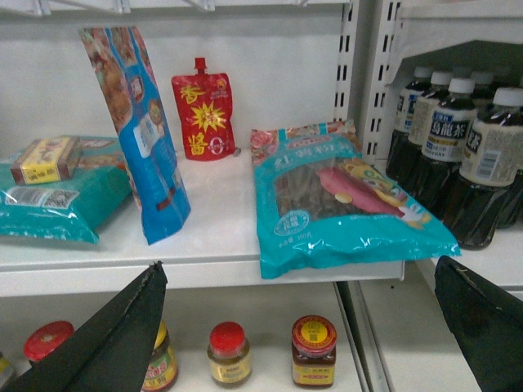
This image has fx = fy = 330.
If the hand keeps moving straight where it points, how far until the fingertips are level with the teal plastic noodle bag near (339, 200), in meters? 0.26 m
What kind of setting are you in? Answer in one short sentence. I'm in front of white shelves stocked with packaged goods, like those in a shop.
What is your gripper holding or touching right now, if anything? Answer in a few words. Nothing, it's empty.
How far apart sideways are the gripper tips and the teal plastic noodle bag near (339, 200), and in what direction, in meters? right 0.08 m
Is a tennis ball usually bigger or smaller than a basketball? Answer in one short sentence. A tennis ball is much smaller than a basketball.
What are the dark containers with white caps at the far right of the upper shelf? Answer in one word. Bottles
